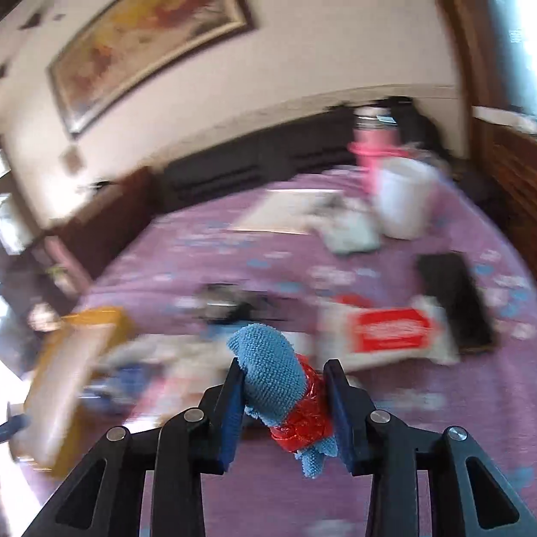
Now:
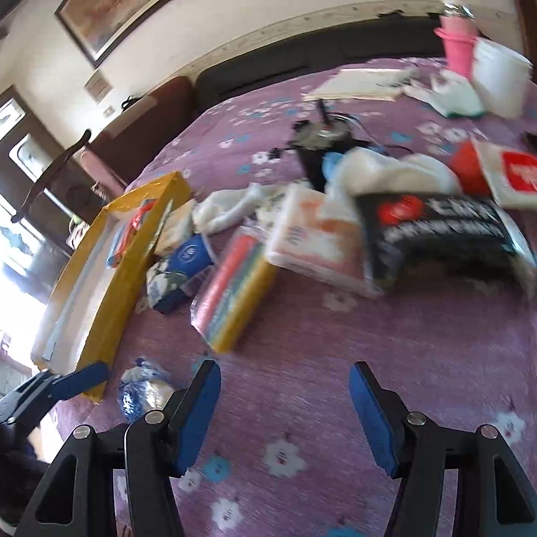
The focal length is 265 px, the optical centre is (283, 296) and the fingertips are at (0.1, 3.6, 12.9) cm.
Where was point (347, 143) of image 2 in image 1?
[234, 311]
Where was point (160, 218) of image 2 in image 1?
[106, 343]
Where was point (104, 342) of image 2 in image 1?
[68, 433]
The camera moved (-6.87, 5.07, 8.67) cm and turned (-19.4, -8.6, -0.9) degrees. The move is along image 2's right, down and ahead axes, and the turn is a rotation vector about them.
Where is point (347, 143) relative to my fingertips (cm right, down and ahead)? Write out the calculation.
In image 1: (234, 311)
Lens distortion: too large to triangulate
Depth ≈ 19.9 cm
Right of the camera ≈ 5.6 cm
Down from the camera ≈ -13.4 cm
Offset = (right, down, depth) - fingertips = (5.6, -13.4, 19.9) - (0.1, 3.6, 12.9) = (5.5, -17.0, 7.0) cm
Would closing now pinch that exact spot? no
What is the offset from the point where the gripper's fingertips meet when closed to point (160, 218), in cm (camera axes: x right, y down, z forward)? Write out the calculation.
In image 1: (106, 343)
Lens distortion: too large to triangulate
Depth ≈ 29.5 cm
Right of the camera ≈ -15.3 cm
Down from the camera ≈ -9.7 cm
Offset = (right, down, depth) - fingertips = (-15.3, -9.7, 29.5) - (0.1, 3.6, 12.9) = (-15.4, -13.3, 16.6) cm
Would closing now pinch that exact spot? no
